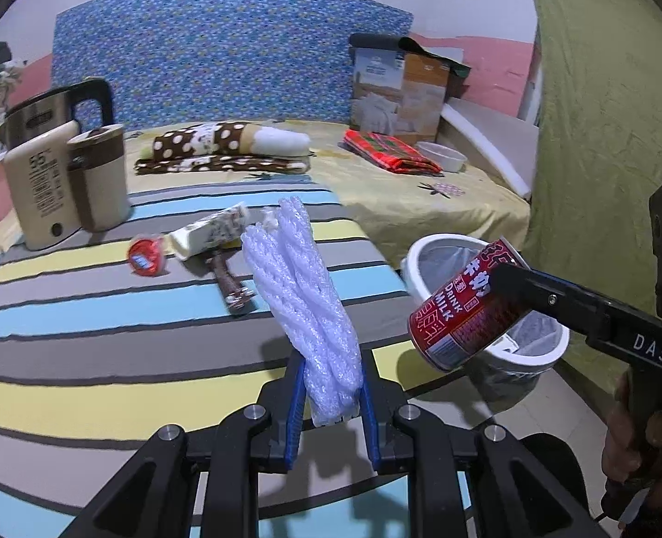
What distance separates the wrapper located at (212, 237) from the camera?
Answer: around 26.1 centimeters
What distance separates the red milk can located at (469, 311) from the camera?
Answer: around 14.8 centimeters
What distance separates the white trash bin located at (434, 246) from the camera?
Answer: around 38.5 centimeters
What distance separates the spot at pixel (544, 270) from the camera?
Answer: around 86.9 centimeters
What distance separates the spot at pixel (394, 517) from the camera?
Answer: around 11.6 centimeters
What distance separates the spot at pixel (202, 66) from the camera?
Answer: around 99.1 centimeters
